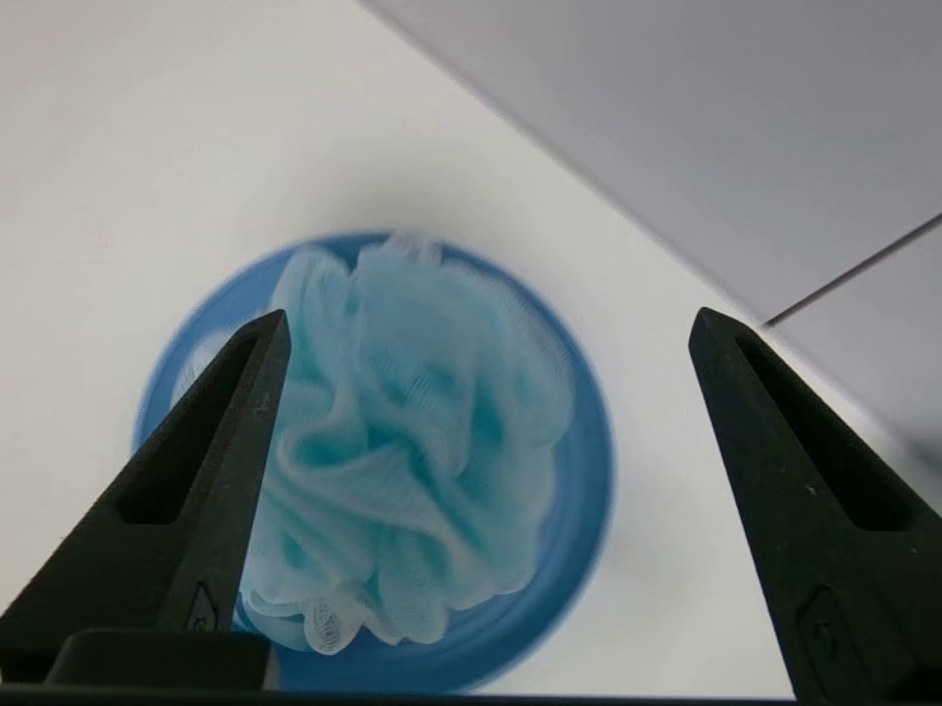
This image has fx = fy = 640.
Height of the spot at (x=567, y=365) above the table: 0.8 inches.
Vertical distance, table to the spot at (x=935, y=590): 9.4 inches.
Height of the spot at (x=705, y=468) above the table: 0.0 inches.
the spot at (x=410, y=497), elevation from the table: 0.7 inches.
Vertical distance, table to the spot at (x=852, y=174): 4.4 inches.
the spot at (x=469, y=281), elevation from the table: 1.0 inches.
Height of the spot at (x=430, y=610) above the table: 0.7 inches.
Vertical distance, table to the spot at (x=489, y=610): 0.6 inches.
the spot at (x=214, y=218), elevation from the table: 0.0 inches.
